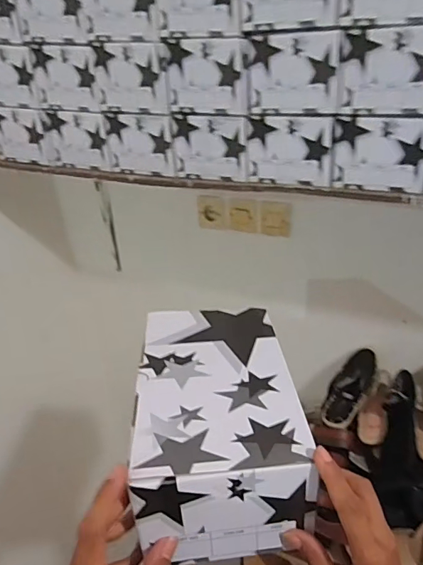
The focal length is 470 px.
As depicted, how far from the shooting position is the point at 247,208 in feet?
4.01

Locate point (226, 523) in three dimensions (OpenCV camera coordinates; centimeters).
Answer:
(1.1, 19.5, 34.5)

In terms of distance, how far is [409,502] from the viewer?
950mm

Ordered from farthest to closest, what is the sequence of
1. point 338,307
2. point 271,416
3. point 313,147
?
point 338,307 > point 313,147 > point 271,416

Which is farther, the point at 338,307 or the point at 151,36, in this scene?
the point at 338,307

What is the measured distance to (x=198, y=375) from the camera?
1.501 feet

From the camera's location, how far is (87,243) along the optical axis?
1556 mm

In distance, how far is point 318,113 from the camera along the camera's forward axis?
78.9cm

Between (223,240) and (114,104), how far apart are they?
432mm

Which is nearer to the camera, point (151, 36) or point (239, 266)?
point (151, 36)

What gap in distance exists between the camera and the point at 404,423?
0.93 m

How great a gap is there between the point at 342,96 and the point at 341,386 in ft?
2.03

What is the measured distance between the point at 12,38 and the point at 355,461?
1.11 meters

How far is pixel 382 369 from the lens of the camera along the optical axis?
3.803ft

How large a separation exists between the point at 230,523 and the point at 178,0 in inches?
31.52

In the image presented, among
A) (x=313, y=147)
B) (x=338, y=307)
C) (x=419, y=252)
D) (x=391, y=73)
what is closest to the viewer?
(x=391, y=73)

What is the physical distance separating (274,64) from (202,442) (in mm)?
638

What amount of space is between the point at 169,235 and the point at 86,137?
407mm

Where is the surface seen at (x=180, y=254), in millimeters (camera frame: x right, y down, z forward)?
(-79, -59, 1398)

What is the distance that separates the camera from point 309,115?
31.44 inches

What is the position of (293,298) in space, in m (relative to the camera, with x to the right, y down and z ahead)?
(0.225, 0.055, 1.259)

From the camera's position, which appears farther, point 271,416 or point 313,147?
point 313,147

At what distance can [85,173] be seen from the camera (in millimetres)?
1092
